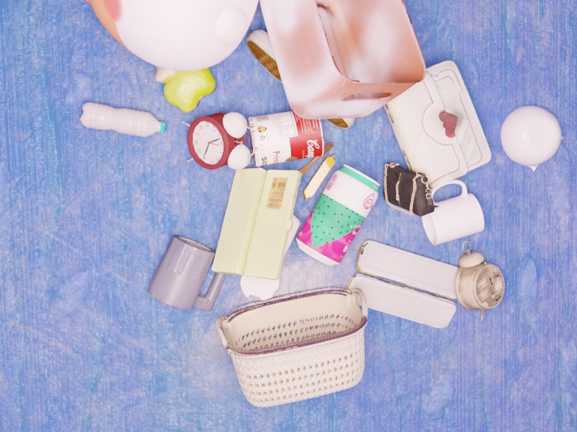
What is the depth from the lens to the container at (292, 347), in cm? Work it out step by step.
Opposite edges: (223, 346), (368, 310)
Actual span parallel to the image plane ≈ 25.3 cm
Apparent span = √((368 − 223)² + (346 − 310)²) = 149 px
Focal length ≈ 660 px
Depth = focal length × actual span / apparent span = 660 × 25.3 / 149 = 112.1 cm
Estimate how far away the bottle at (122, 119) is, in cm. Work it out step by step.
Opposite edges: (82, 113), (164, 128)
Actual span parallel to the image plane ≈ 14.2 cm
Apparent span = √((164 − 82)² + (128 − 113)²) = 83 px
Depth = focal length × actual span / apparent span = 660 × 14.2 / 83 = 112.9 cm
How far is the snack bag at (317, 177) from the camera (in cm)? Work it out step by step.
Opposite edges: (333, 155), (304, 199)
Actual span parallel to the image plane ≈ 9.4 cm
Apparent span = √((333 − 304)² + (199 − 155)²) = 53 px
Depth = focal length × actual span / apparent span = 660 × 9.4 / 53 = 117.1 cm
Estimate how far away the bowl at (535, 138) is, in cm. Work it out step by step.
Opposite edges: (533, 105), (533, 171)
Actual span parallel to the image plane ≈ 12.1 cm
Apparent span = 171 − 105 = 66 px
Depth = focal length × actual span / apparent span = 660 × 12.1 / 66 = 121.0 cm
